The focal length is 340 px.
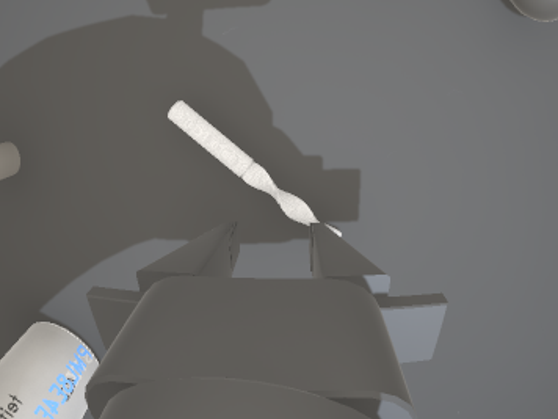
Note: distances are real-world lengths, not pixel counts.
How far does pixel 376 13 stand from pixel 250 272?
14.3 cm

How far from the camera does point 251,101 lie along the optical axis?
0.148 m

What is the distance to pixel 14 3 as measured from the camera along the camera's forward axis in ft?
0.418

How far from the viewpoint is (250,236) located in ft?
0.555

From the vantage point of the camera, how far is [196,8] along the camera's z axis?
0.134 meters

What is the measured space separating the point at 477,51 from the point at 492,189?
7.5 centimetres

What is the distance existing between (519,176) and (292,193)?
0.427 ft

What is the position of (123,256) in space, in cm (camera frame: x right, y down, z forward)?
(-8.7, 2.7, 17.4)

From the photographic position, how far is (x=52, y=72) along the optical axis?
0.142 m

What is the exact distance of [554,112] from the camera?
0.475ft

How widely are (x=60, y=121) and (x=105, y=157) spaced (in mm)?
35

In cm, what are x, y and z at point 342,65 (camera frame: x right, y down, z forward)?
(2.9, -6.5, 14.2)

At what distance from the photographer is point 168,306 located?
7.1 centimetres

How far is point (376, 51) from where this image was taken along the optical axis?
140 millimetres
